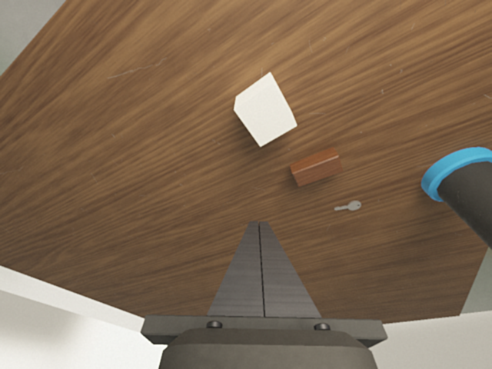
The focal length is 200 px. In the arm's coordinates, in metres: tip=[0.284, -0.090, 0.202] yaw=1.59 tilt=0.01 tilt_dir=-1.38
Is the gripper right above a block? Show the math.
Block: pixel (264, 111)
Where the gripper would land: (254, 124)
Error right in the picture: about 0.010 m
Error up in the picture: about 0.015 m
Picture right, in the arm's axes = (cos(yaw), sin(yaw)) = (cos(1.59), sin(1.59)) = (-0.019, 1.000)
Picture up, in the arm's axes = (-sin(yaw), cos(yaw)) = (-1.000, -0.019)
Move = error right * picture right + error up * picture up = 0.010 * (-0.019, 1.000) + 0.015 * (-1.000, -0.019) = (-0.015, 0.010) m
Target = tip + move = (0.284, -0.090) + (-0.015, 0.010) = (0.269, -0.080) m
Length of the move = sqrt((-0.015)^2 + 0.010^2) = 0.018 m
Lined up (within 0.02 m)? 0.018 < 0.02, so yes
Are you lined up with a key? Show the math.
Key: pixel (350, 206)
Where the gripper would land: (254, 124)
Error right in the picture: about 0.180 m
Error up in the picture: about -0.161 m
Picture right, in the arm's axes = (cos(yaw), sin(yaw)) = (cos(1.59), sin(1.59)) = (-0.019, 1.000)
Picture up, in the arm's axes = (-sin(yaw), cos(yaw)) = (-1.000, -0.019)
Move = error right * picture right + error up * picture up = 0.180 * (-0.019, 1.000) + (-0.161) * (-1.000, -0.019) = (0.158, 0.183) m
Target = tip + move = (0.284, -0.090) + (0.158, 0.183) = (0.442, 0.093) m
Length of the move = sqrt(0.158^2 + 0.183^2) = 0.242 m
Lined up (within 0.02 m)? 0.242 >= 0.02, so no
